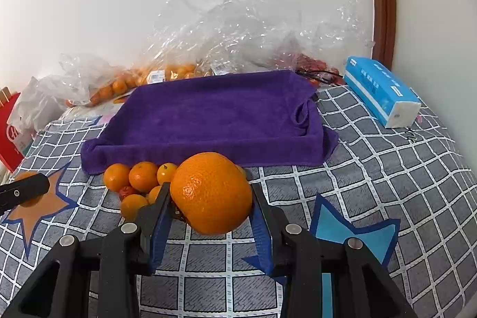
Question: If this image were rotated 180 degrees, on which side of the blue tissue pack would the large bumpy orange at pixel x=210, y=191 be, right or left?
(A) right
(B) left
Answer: A

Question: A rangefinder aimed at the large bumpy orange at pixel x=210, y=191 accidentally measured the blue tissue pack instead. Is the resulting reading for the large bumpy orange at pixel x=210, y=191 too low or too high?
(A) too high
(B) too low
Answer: A

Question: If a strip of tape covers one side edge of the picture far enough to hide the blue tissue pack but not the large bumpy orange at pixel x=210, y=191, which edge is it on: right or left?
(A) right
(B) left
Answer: A

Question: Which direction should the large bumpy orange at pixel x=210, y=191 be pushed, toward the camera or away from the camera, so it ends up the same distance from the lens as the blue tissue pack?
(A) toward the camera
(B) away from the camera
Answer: B

